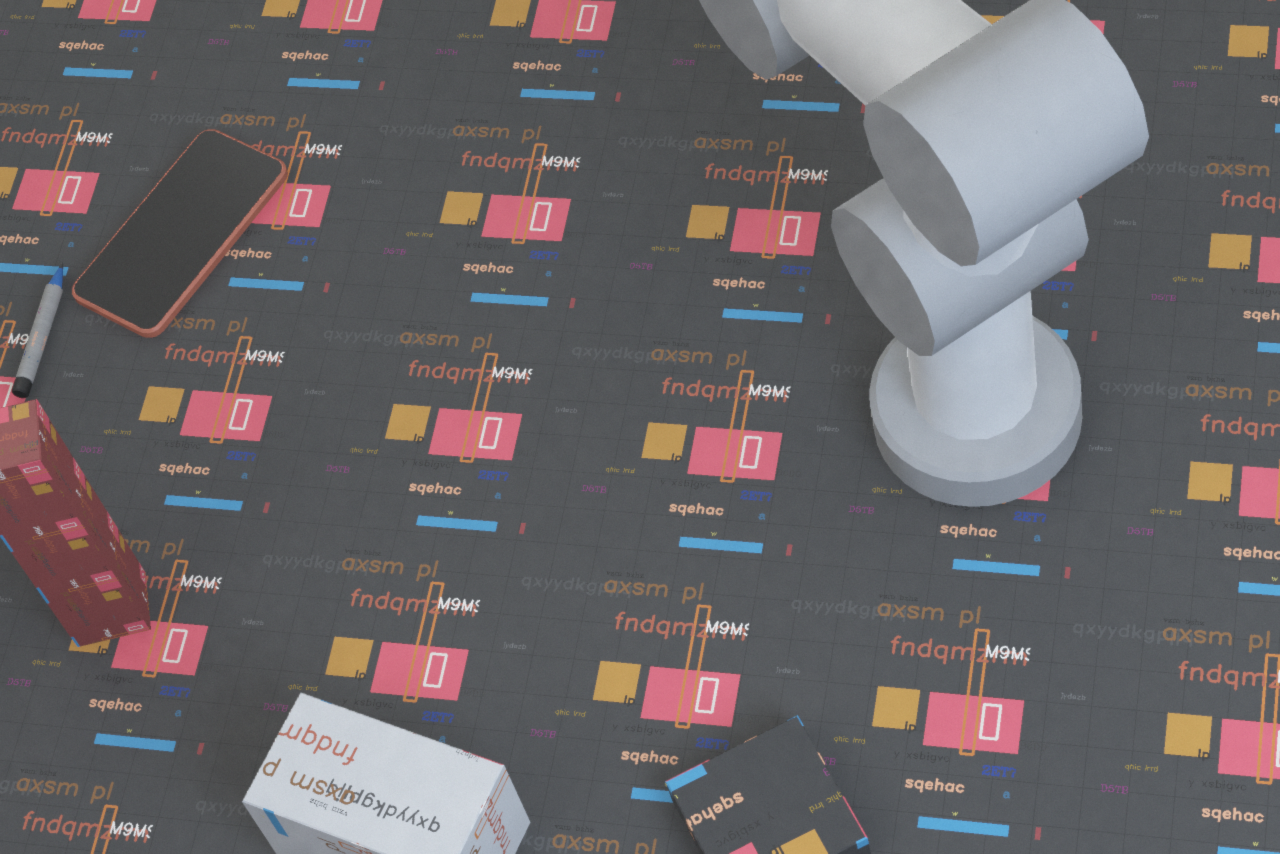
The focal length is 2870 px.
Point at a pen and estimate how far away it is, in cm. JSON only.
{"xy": [38, 336], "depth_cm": 174.9}
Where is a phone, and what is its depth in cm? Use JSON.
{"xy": [179, 233], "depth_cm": 177.6}
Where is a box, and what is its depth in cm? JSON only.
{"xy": [65, 533], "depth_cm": 153.9}
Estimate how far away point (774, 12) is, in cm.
148.8
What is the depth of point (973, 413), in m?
1.558
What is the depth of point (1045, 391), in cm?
159.1
